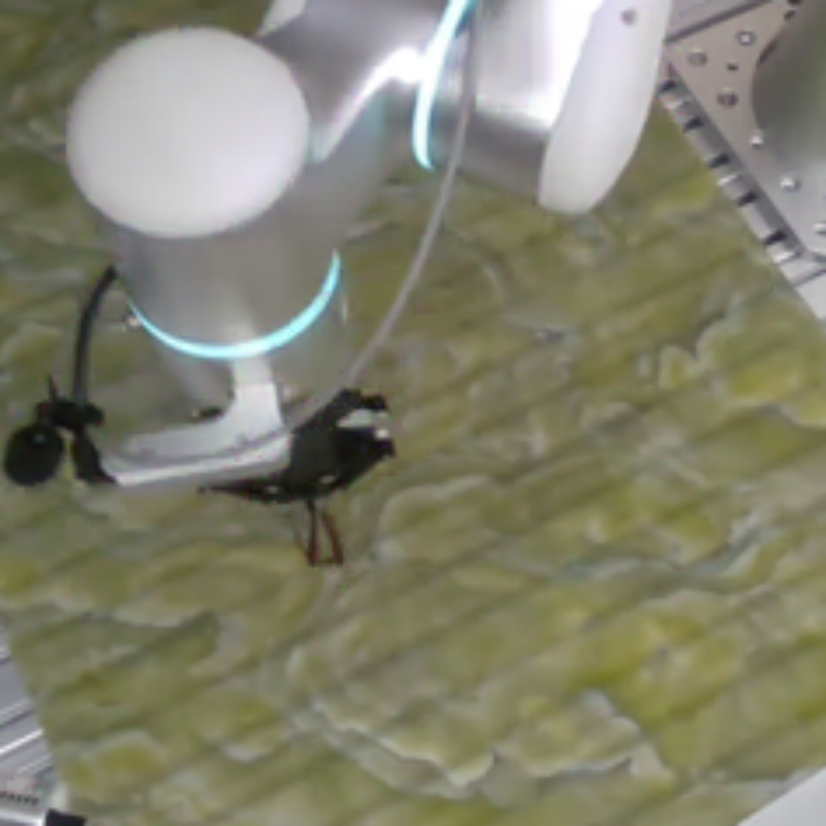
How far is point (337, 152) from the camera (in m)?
0.665
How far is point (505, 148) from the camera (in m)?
0.688
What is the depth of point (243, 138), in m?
0.598
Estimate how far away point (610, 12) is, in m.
0.661
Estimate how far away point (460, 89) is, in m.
0.681
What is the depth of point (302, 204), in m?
0.662
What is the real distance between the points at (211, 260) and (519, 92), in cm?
14.5
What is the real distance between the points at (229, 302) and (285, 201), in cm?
6.2
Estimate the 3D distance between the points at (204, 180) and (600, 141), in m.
0.172
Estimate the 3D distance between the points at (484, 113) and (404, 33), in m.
0.047
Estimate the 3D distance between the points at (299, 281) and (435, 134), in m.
0.087
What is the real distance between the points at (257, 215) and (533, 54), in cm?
13.4
